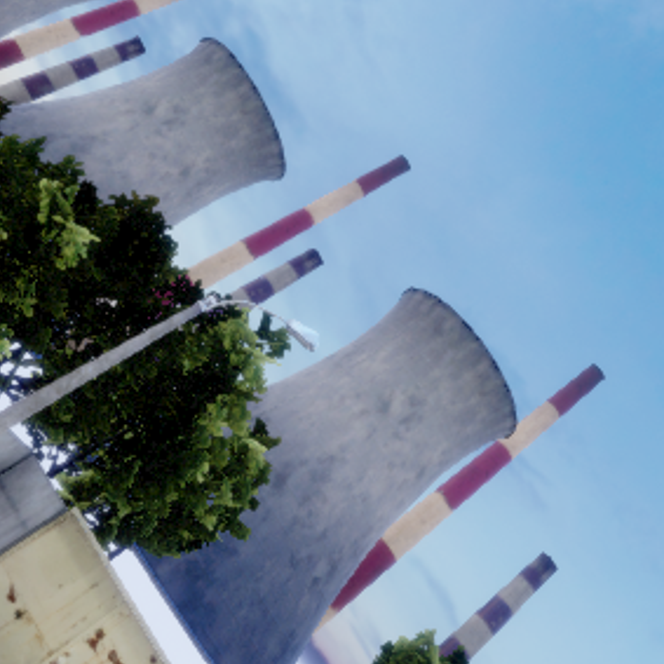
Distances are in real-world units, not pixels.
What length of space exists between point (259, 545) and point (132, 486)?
196ft

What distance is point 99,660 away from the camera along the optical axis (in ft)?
65.1

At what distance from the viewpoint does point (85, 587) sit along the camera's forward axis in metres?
20.5

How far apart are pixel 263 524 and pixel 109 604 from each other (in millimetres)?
65124

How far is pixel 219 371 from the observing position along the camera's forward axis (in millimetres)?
26632

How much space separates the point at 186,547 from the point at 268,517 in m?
49.2

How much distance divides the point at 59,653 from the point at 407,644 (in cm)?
1716

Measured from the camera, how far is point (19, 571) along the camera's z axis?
20.7 meters

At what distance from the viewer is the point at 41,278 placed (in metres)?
18.4

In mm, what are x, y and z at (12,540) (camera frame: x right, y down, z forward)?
(-7374, 4864, 20980)

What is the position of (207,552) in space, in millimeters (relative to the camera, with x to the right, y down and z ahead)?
(-10835, 20892, 80537)

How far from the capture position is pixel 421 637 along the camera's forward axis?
1296 inches

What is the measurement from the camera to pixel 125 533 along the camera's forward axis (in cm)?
3029

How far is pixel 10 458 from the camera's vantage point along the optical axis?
844 inches

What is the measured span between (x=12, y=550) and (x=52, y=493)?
1459 mm

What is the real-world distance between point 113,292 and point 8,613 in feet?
25.6

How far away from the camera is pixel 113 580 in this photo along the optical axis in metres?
20.6

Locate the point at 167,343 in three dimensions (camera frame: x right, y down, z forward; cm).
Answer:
(-387, 12, 2048)
